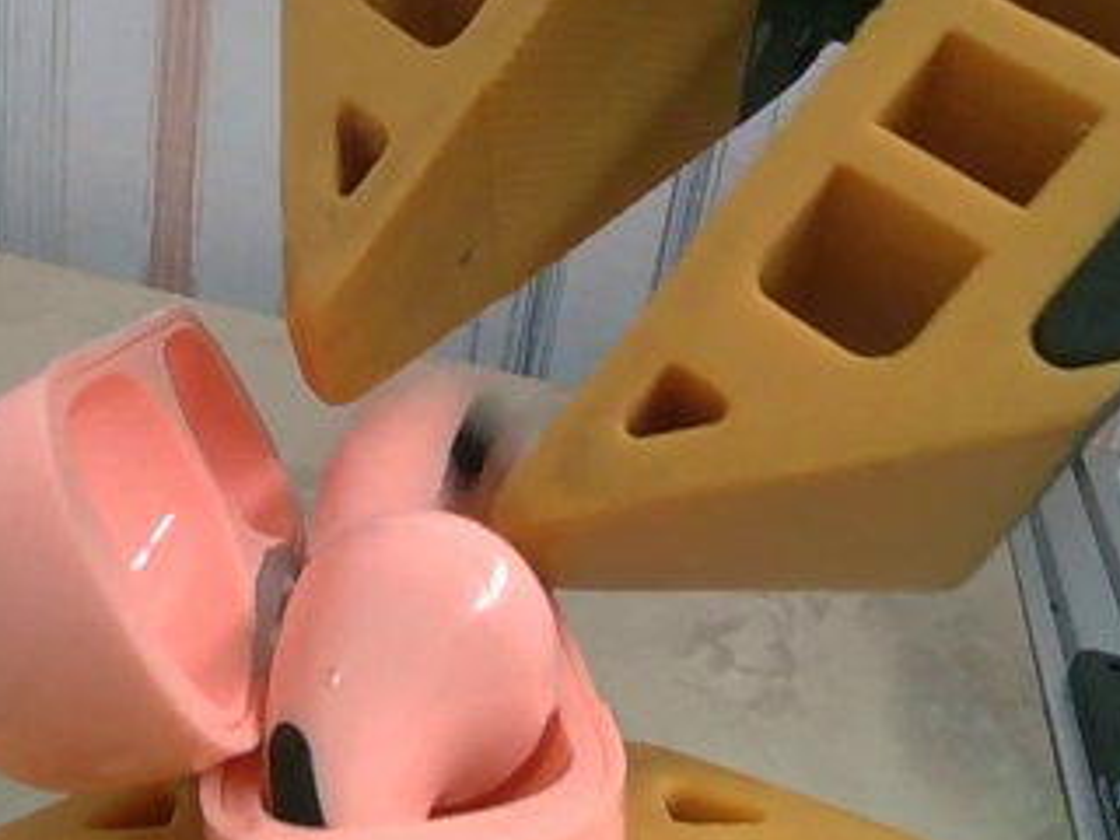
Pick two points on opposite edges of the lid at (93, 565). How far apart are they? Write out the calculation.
Physical size: about 2.1 cm
Opposite edges: (13, 390), (189, 771)
Size in the image = sqrt((189 - 13)^2 + (771 - 390)^2) = 420 px
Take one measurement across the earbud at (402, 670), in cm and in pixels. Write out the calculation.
Physical size: about 1.5 cm
Opposite edges: (271, 670), (561, 670)
Size in the image = 561 - 271 = 290 px
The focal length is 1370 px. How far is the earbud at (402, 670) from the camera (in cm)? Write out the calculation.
Distance from the camera = focal length * physical size / size in the image = 1370 * 1.5 / 290 = 7.1 cm
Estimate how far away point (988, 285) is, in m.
0.08
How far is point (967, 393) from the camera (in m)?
0.08
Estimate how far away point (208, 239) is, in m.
0.82
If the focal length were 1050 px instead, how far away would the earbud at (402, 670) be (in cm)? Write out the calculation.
Distance from the camera = focal length * physical size / size in the image = 1050 * 1.5 / 290 = 5.4 cm
